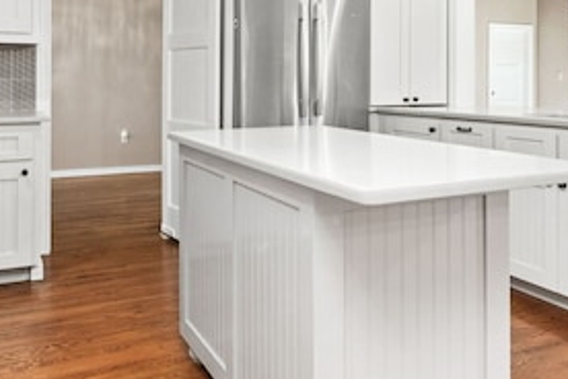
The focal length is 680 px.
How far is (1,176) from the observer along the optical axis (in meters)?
3.69

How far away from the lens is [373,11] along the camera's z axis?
14.5 ft

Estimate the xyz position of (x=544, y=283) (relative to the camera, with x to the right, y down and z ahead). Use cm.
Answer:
(127, 45, 334)

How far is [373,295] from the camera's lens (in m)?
1.77

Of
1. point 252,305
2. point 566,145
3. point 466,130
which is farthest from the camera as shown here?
point 466,130

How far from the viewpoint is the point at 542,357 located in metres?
2.77

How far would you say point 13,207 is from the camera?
3.74 meters

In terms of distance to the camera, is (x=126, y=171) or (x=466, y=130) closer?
(x=466, y=130)

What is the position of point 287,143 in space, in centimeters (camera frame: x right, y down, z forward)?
(1, -16, 233)

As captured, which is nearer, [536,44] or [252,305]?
[252,305]

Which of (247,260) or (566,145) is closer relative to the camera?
(247,260)

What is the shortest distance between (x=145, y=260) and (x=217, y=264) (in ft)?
6.38

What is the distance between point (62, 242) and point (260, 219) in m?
3.09

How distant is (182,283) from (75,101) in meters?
5.19

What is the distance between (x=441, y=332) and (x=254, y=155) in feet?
2.32

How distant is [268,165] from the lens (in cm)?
181

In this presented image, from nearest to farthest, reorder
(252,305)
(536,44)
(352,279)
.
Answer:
(352,279)
(252,305)
(536,44)

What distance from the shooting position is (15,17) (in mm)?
3805

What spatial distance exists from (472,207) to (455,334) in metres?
0.35

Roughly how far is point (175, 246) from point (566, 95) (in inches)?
268

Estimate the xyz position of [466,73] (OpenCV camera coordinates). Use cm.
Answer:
(132, -84, 477)

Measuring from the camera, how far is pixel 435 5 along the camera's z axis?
4653 mm

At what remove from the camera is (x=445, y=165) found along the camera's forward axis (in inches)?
69.4
